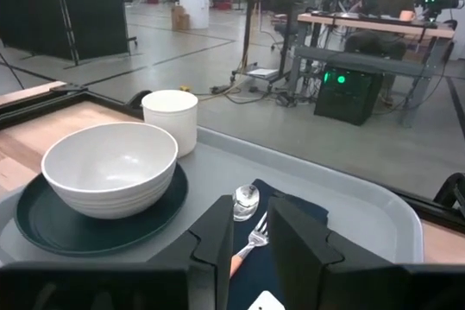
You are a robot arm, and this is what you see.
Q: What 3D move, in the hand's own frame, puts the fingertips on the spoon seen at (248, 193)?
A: Right by 0.8 inches, down by 4.7 inches, forward by 9.2 inches.
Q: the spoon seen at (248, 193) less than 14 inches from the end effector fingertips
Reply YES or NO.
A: YES.
